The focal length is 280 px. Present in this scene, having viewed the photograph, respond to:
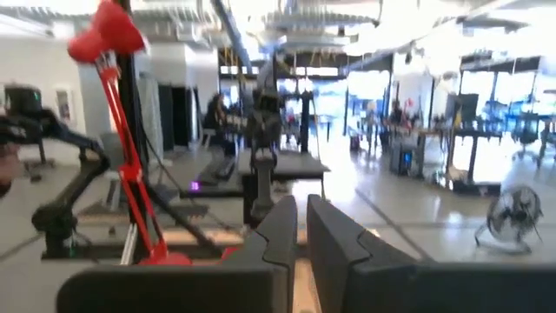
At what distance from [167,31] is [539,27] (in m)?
6.140

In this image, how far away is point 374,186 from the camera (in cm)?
447.2

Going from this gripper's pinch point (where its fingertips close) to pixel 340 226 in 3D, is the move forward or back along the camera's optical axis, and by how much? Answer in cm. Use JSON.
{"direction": "back", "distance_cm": 3.1}

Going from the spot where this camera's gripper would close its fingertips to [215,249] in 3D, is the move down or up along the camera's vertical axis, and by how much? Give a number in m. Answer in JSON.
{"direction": "down", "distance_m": 0.245}

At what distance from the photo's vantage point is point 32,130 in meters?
0.703

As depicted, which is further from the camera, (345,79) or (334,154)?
(334,154)

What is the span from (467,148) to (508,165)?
1.216m

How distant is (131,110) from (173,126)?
5.201 metres

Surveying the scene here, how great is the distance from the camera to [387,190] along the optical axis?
4.280m

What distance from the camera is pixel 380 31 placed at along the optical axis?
4.844 meters

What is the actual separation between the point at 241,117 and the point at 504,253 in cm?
301.3

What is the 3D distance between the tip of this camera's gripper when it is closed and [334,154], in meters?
5.869

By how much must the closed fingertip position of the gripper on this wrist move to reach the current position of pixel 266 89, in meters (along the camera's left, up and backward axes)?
(0.033, 0.186, -0.582)

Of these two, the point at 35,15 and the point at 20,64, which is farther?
the point at 20,64

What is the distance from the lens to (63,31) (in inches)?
177.34

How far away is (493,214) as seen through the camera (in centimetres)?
266.2

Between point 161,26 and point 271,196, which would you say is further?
point 161,26

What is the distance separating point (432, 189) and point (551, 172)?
2106mm

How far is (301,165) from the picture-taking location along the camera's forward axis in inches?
56.31

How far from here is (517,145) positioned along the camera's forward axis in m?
4.679

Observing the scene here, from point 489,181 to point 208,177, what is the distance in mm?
4420

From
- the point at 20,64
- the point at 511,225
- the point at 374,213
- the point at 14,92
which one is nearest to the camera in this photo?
the point at 14,92

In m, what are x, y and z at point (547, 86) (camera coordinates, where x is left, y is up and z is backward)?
(-4.324, 1.137, -4.437)

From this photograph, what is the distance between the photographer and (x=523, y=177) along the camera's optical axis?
4291 mm

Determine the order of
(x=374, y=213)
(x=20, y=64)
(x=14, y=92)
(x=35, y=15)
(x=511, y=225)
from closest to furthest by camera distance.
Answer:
(x=14, y=92), (x=511, y=225), (x=374, y=213), (x=35, y=15), (x=20, y=64)

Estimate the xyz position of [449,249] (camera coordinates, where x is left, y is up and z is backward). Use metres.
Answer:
(-1.620, -0.845, -2.597)

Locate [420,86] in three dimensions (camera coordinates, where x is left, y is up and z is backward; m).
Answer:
(-2.671, 1.323, -5.172)
